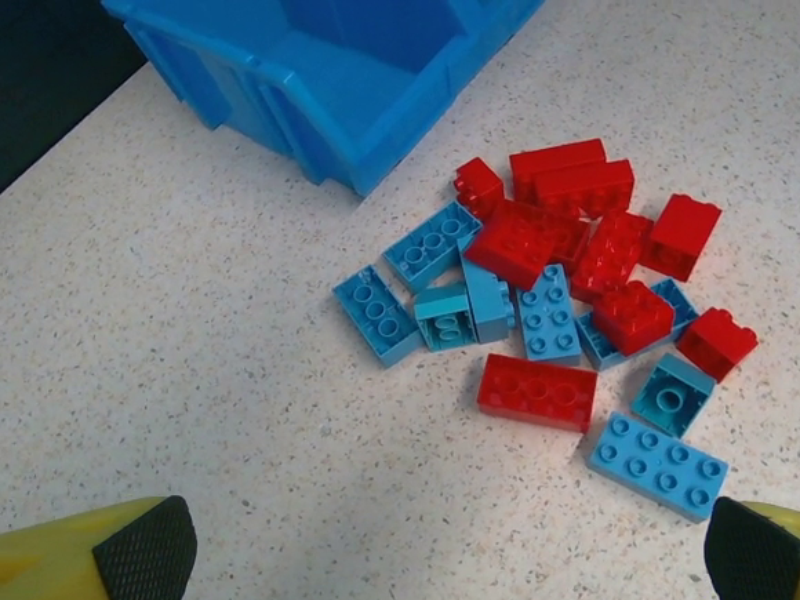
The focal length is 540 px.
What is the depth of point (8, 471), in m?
0.36
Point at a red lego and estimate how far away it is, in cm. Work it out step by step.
Location: (544, 393)
Edge pixels: (481, 382), (591, 402)
Size in the image = sqrt((591 - 481)^2 + (402 - 382)^2) = 112 px
Actual size ≈ 6.2 cm
Depth = focal length * actual size / size in the image = 540 * 6.2 / 112 = 29.9 cm
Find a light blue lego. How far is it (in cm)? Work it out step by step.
Location: (636, 455)
Edge pixels: (644, 496), (672, 439)
Size in the image = sqrt((672 - 644)^2 + (496 - 439)^2) = 64 px
Actual size ≈ 3.3 cm
Depth = focal length * actual size / size in the image = 540 * 3.3 / 64 = 27.8 cm
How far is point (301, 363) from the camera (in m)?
0.36
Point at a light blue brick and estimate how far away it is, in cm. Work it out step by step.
Location: (421, 255)
Edge pixels: (419, 224), (451, 266)
Size in the image = sqrt((451 - 419)^2 + (266 - 224)^2) = 53 px
Actual size ≈ 3.8 cm
Depth = focal length * actual size / size in the image = 540 * 3.8 / 53 = 38.7 cm
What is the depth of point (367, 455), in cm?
32.8
